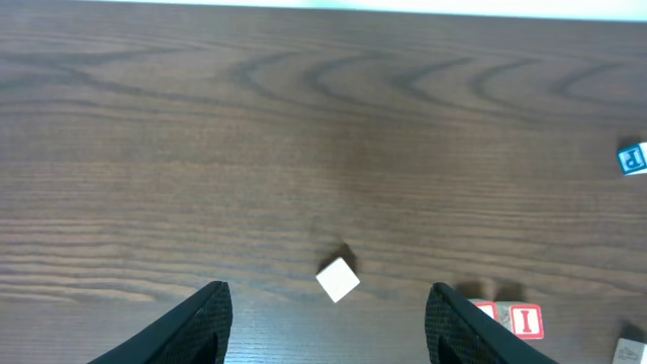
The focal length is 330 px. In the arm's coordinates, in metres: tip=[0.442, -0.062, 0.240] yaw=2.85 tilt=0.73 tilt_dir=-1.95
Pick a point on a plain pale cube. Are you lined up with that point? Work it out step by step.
Plain pale cube: at (338, 279)
Spot straight below the gripper: (306, 280)
Offset right in the picture ≈ 0.029 m
Offset up in the picture ≈ 0.001 m
Picture right, in the arm's axes = (cos(yaw), sin(yaw)) = (cos(2.85), sin(2.85)) = (-0.958, 0.287)
Picture up, in the arm's axes = (-sin(yaw), cos(yaw)) = (-0.287, -0.958)
Move = offset right × picture right + offset up × picture up = 0.029 × (-0.958, 0.287) + 0.001 × (-0.287, -0.958) = (-0.028, 0.007) m
Goal = tip + move = (0.442, -0.062) + (-0.028, 0.007) = (0.414, -0.055) m
Length of the move = √((-0.028)² + 0.007²) = 0.029 m
Lined up (within 0.02 m)? 0.029 ≥ 0.02, so no
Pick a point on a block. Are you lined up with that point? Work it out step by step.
Block: at (520, 314)
Spot straight below the gripper: (306, 280)
Offset right in the picture ≈ 0.202 m
Offset up in the picture ≈ -0.031 m
Picture right, in the arm's axes = (cos(yaw), sin(yaw)) = (cos(2.85), sin(2.85)) = (-0.958, 0.287)
Picture up, in the arm's axes = (-sin(yaw), cos(yaw)) = (-0.287, -0.958)
Move = offset right × picture right + offset up × picture up = 0.202 × (-0.958, 0.287) + (-0.031) × (-0.287, -0.958) = (-0.185, 0.088) m
Goal = tip + move = (0.442, -0.062) + (-0.185, 0.088) = (0.257, 0.026) m
Length of the move = √((-0.185)² + 0.088²) = 0.205 m
Lined up (within 0.02 m)? 0.205 ≥ 0.02, so no
